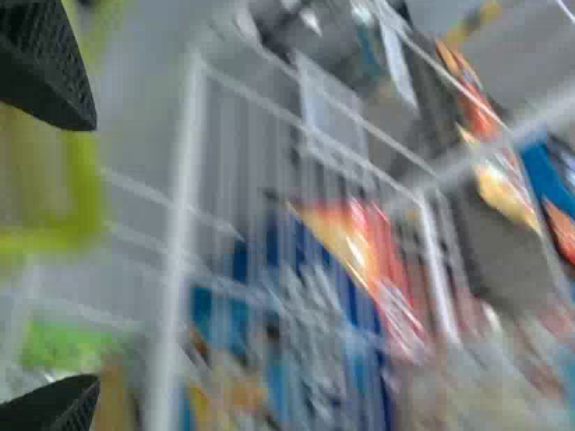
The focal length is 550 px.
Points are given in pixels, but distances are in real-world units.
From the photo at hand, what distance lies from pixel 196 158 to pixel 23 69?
0.689 ft

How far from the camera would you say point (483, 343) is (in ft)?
0.970

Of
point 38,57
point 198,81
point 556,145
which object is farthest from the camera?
point 556,145

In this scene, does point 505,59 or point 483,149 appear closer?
point 483,149

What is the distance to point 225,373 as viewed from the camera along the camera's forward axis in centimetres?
41.6

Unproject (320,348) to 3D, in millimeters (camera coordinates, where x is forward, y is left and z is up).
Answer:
(396, -24, -97)

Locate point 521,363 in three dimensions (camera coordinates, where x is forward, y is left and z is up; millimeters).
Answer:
(275, -121, -77)

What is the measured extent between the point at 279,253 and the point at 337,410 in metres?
0.129

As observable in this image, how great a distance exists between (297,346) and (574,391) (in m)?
0.197

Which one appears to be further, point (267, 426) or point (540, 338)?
point (267, 426)

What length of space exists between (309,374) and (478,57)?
170.9 cm

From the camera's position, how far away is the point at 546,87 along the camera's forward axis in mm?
1753

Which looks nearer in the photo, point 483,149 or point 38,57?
point 38,57

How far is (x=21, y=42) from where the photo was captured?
12.5cm

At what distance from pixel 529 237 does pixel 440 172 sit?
797mm

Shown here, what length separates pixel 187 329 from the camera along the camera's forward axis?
45.5 centimetres

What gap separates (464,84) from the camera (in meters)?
1.261

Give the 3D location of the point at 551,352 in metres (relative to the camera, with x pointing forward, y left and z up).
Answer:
(0.268, -0.133, -0.069)

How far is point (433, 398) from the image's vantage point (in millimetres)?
301

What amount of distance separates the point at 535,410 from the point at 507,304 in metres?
0.857

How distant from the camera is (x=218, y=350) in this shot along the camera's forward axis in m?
0.428

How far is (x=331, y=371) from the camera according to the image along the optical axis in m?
0.387

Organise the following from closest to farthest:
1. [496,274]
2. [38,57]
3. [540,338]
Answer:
1. [38,57]
2. [540,338]
3. [496,274]
